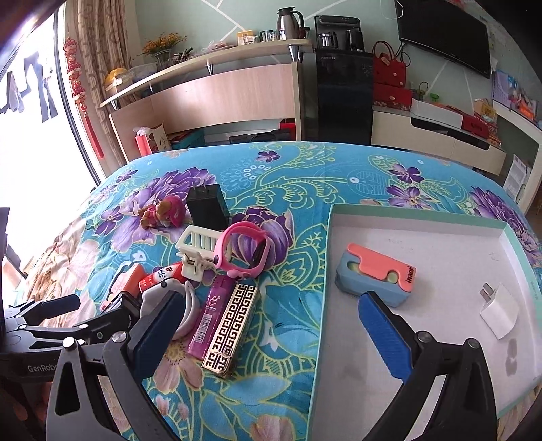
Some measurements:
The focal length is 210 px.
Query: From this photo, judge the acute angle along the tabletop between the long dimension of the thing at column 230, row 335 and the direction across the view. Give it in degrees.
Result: 73
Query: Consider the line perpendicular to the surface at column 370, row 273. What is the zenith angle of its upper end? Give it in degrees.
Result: 8
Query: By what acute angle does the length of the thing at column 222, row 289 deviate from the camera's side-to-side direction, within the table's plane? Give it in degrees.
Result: 75
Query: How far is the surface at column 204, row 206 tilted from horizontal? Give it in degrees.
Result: 88
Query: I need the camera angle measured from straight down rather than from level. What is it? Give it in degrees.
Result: 48
